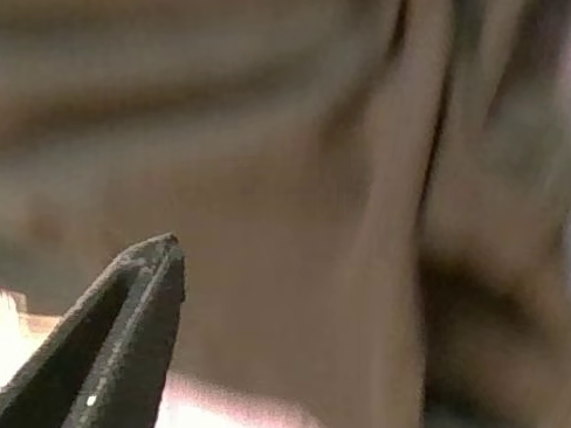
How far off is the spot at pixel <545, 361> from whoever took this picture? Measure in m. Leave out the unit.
0.192
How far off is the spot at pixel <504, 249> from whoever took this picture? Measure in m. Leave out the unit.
0.186
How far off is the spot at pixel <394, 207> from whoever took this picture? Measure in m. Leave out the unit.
0.194
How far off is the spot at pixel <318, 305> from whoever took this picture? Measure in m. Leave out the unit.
0.222
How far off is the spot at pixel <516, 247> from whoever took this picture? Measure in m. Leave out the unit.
0.185
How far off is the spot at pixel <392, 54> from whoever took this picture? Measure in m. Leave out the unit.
0.185
